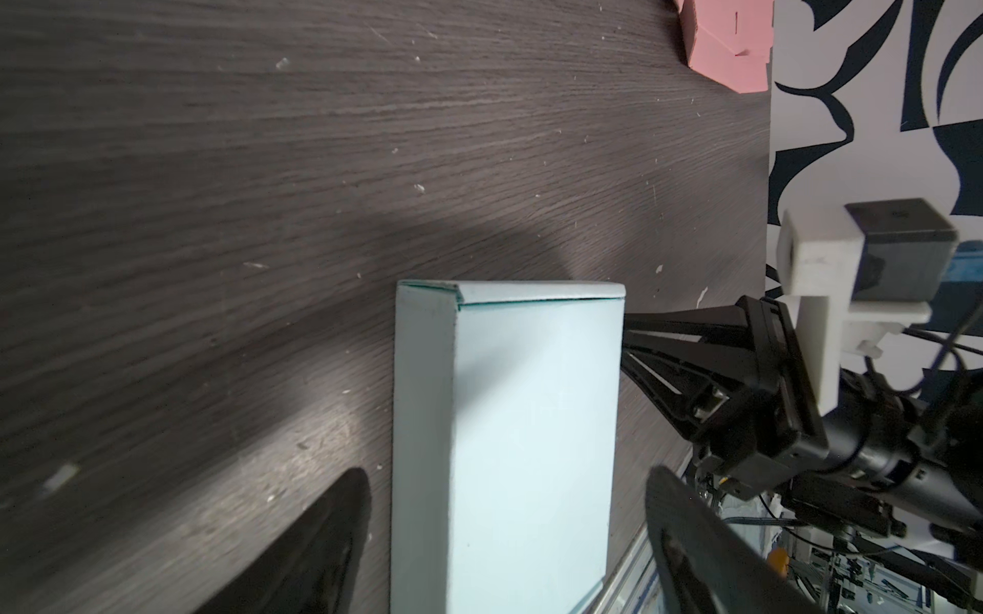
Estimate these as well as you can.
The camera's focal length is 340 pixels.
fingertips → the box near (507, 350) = 4 centimeters
